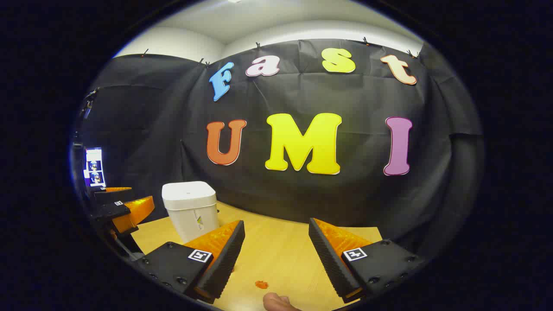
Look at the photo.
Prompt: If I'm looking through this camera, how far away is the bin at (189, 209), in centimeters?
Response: 36.5 centimeters

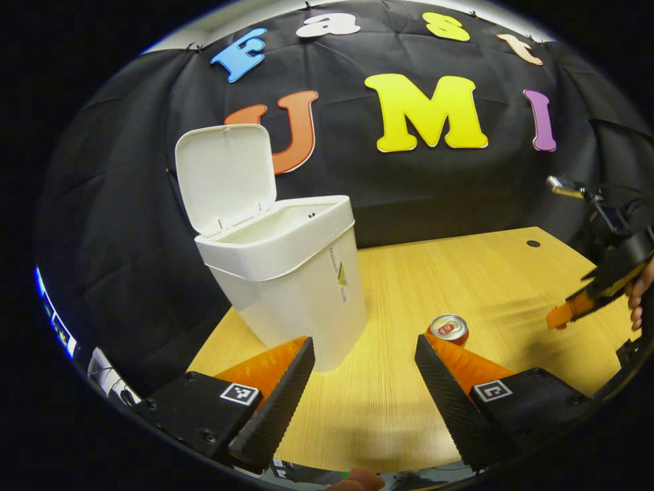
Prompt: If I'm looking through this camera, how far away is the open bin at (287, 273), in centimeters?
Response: 22.8 centimeters

